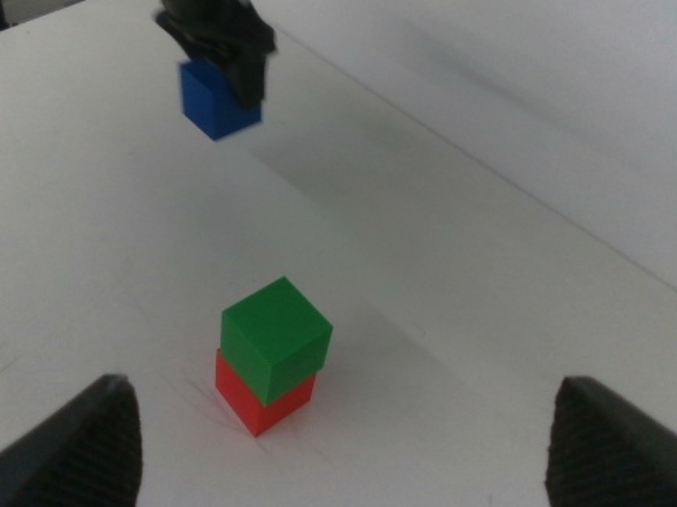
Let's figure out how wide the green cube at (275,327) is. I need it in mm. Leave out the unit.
65
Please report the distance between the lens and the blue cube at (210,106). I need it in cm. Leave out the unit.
55.6
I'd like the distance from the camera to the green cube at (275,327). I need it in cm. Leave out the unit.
42.5
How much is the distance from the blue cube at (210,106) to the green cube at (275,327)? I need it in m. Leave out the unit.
0.214
